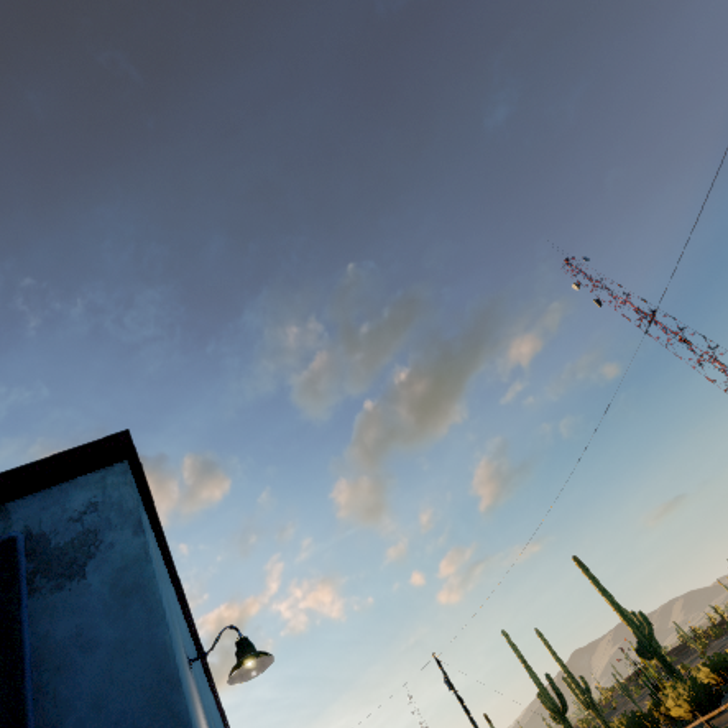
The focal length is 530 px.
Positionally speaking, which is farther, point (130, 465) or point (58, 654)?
point (130, 465)

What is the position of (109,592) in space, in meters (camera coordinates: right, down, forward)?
(-1.88, 1.64, 3.87)

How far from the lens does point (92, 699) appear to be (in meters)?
3.44

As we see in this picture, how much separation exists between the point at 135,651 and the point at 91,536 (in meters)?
0.96

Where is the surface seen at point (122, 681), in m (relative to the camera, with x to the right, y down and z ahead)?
(-1.59, 2.03, 3.53)

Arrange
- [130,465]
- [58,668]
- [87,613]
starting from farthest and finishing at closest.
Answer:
1. [130,465]
2. [87,613]
3. [58,668]

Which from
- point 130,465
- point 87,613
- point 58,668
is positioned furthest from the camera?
point 130,465

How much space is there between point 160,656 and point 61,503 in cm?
152

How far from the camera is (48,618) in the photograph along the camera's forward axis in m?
3.70

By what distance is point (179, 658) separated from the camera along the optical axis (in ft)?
13.6

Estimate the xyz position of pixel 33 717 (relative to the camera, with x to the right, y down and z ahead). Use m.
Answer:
(-2.02, 2.11, 3.25)

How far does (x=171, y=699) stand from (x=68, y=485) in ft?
6.23

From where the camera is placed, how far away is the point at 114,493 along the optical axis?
438cm

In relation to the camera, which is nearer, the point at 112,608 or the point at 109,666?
the point at 109,666

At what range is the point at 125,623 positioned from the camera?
3.75m

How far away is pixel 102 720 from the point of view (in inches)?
133

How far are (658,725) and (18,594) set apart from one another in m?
42.8

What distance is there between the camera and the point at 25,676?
3358 millimetres

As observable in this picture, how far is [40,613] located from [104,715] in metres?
0.85

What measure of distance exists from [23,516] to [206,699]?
378cm

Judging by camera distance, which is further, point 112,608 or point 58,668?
point 112,608

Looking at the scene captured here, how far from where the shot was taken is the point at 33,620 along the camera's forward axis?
12.1 feet

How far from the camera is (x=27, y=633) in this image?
3.52 meters
